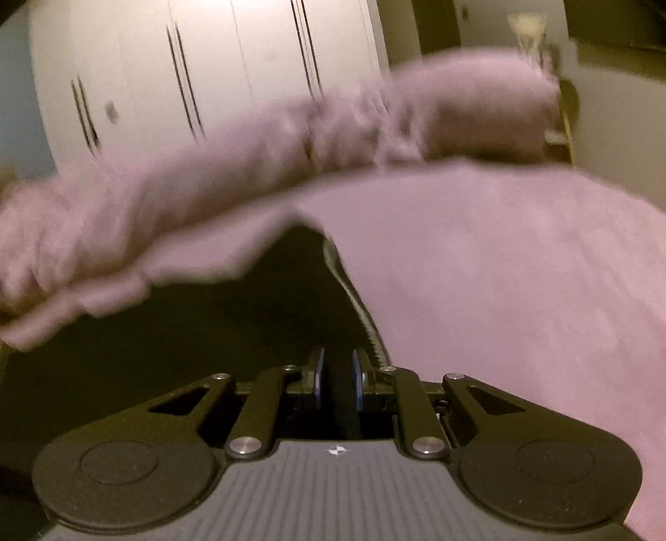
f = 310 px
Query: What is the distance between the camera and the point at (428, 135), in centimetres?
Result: Close to 43.3 cm.
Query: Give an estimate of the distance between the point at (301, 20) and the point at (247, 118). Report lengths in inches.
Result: That's roughly 65.9 in.
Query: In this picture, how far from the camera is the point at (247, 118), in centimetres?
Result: Approximately 46.1 cm.
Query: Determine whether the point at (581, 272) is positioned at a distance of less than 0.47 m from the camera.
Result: yes
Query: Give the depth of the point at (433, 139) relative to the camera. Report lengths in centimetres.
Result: It's 43.4 cm away.
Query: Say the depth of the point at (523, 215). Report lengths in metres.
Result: Close to 0.291 m.
